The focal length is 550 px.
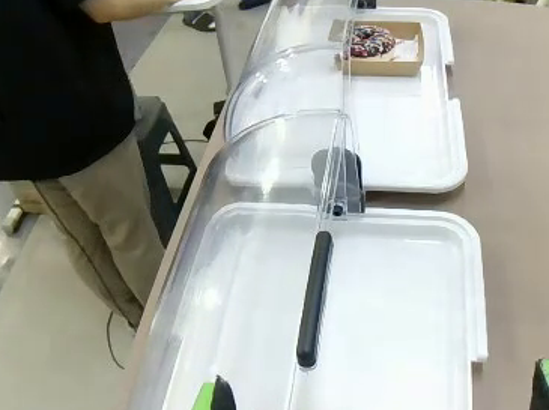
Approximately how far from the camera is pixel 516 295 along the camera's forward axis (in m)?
0.52

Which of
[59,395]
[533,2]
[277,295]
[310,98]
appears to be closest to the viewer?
[277,295]

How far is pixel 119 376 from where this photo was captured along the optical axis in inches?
58.12

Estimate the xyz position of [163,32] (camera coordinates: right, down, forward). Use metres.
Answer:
(-0.614, -0.931, 2.821)

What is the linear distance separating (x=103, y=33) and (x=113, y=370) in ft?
3.27

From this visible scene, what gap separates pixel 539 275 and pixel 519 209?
97 mm

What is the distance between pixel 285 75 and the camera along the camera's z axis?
563 millimetres

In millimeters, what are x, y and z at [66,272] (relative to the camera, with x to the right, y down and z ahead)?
(-713, 225, 1770)

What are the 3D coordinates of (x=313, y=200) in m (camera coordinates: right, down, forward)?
(0.028, -0.003, 0.394)

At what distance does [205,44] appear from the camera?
2667 mm

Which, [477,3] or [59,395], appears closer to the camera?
[477,3]

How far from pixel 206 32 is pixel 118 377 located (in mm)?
1885

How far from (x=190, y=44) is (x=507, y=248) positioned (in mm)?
2390

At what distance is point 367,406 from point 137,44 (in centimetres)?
265.6

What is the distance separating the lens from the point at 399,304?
20.90 inches

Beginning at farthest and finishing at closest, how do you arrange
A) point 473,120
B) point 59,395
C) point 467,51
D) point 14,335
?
point 14,335, point 59,395, point 467,51, point 473,120

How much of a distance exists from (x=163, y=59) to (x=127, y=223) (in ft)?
5.59

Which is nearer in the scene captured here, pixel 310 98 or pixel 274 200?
pixel 274 200

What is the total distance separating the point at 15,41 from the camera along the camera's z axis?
752 mm

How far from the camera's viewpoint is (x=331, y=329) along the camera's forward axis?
0.52 m

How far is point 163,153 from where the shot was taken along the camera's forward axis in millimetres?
1949

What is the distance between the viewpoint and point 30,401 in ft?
4.74

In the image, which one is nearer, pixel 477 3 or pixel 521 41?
pixel 521 41
